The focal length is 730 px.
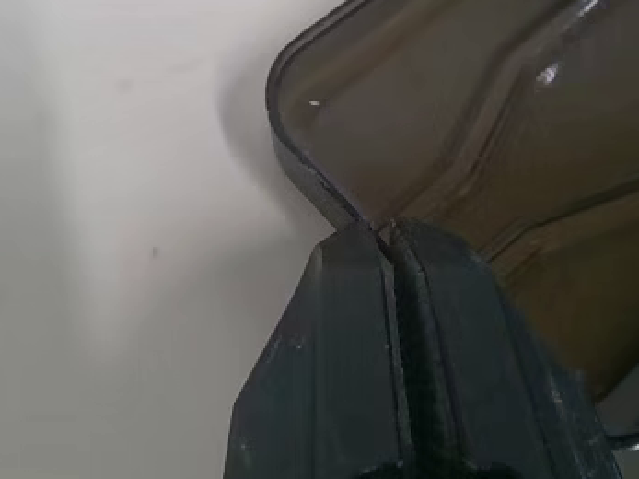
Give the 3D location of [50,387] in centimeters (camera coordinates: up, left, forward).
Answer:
(-2.2, 4.0, 10.9)

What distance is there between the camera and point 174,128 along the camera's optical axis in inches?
4.83

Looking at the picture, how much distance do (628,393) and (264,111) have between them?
0.070 metres

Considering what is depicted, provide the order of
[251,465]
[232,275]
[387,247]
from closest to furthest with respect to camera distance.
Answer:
[251,465] → [387,247] → [232,275]

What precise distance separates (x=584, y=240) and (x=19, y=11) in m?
0.107

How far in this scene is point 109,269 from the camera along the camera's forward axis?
0.378 feet

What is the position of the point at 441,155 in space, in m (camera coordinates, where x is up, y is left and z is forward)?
(0.014, -0.020, 0.116)

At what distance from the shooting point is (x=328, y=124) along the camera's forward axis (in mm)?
120

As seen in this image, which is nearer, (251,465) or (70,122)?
(251,465)

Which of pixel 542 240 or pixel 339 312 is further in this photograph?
pixel 542 240

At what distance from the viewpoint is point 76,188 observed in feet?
0.393

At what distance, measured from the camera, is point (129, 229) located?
0.385 ft

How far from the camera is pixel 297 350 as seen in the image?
0.226 ft

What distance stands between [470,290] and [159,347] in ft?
0.182

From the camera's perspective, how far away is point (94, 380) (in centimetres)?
10.9

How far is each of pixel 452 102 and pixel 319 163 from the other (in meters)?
0.025

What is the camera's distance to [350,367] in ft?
0.218

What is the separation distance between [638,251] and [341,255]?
54 millimetres

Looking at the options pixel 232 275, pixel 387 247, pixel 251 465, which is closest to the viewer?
pixel 251 465

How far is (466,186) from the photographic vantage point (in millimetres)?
115

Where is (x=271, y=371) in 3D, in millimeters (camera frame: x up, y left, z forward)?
(-12, 4, 68)
